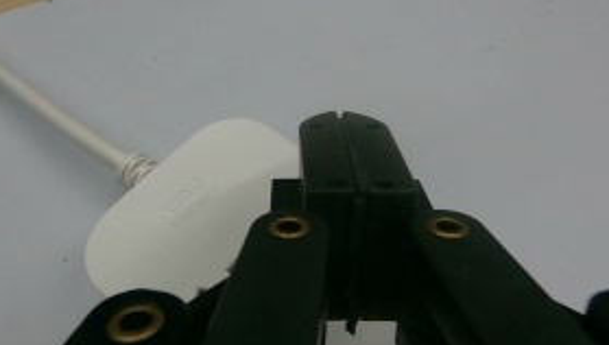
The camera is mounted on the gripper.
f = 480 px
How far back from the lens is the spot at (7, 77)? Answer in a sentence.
The spot at (7, 77) sits 0.195 m from the camera.
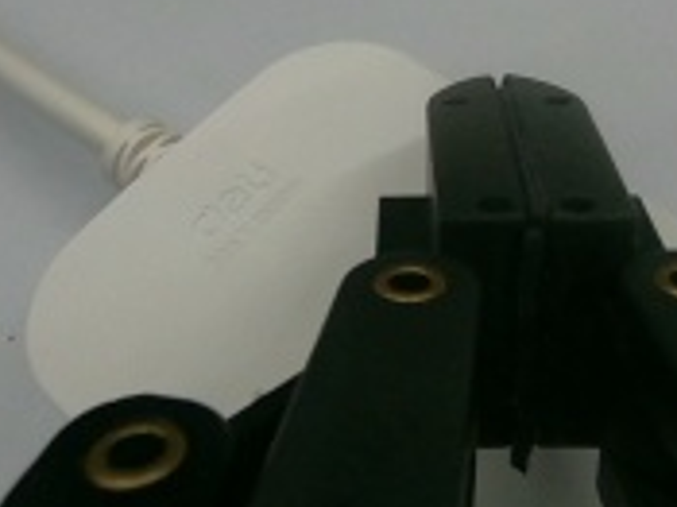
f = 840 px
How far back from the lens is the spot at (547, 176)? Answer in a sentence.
The spot at (547, 176) sits 0.087 m from the camera.
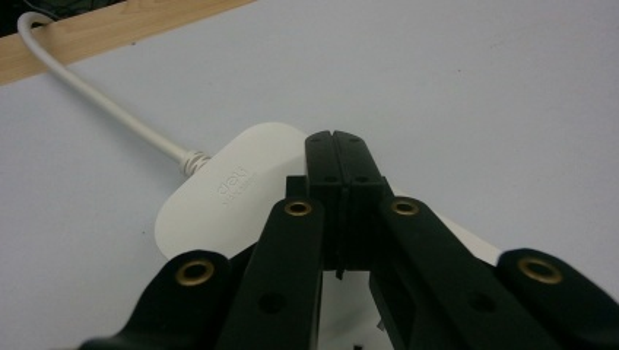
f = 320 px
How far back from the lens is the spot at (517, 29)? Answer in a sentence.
The spot at (517, 29) sits 0.210 m from the camera.
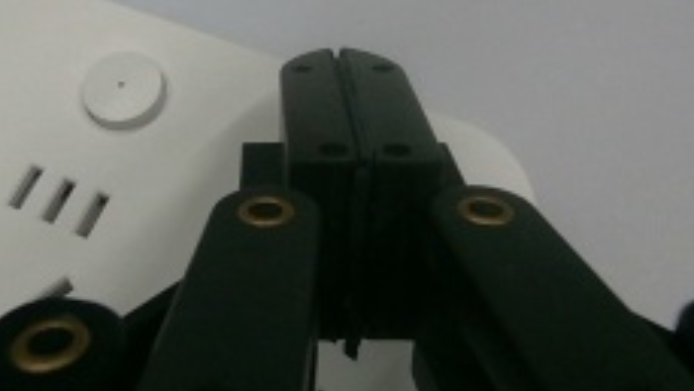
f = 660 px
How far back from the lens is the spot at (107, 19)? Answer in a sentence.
The spot at (107, 19) sits 0.118 m from the camera.
